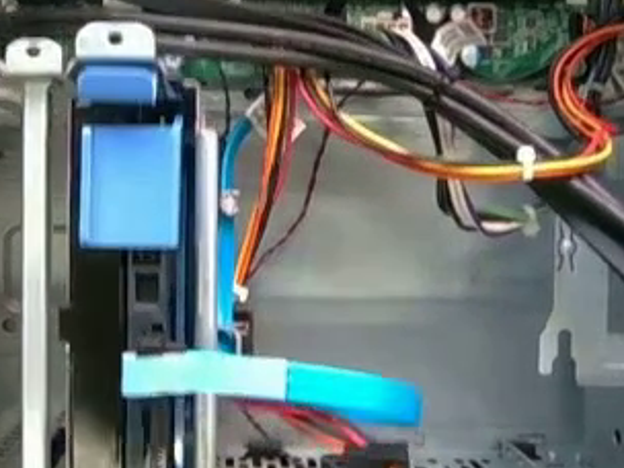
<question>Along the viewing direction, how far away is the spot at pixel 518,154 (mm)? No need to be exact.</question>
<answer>242</answer>
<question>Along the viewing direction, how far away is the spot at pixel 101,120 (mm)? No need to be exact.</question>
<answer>175</answer>
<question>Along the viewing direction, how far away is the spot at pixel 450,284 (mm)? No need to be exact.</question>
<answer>345</answer>
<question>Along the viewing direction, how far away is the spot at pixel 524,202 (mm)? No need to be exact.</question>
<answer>326</answer>
